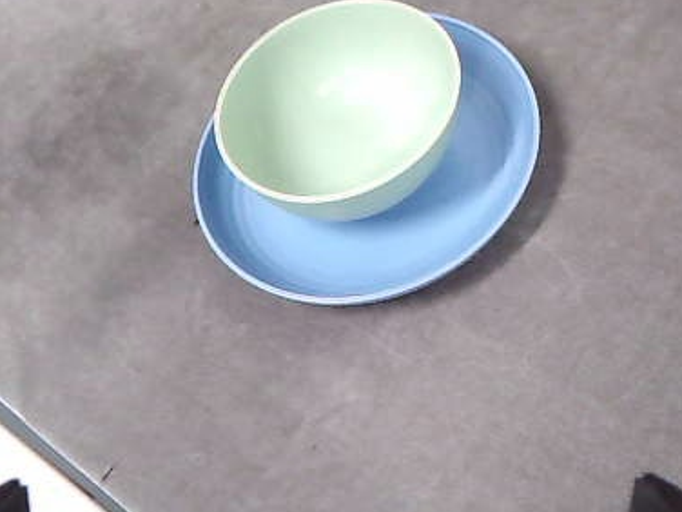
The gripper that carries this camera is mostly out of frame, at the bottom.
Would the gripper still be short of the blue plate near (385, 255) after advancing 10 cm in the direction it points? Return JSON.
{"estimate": true}
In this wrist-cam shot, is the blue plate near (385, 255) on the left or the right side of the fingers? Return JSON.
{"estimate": "right"}
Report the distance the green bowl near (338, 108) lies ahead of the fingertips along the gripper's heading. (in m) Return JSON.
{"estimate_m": 0.393}
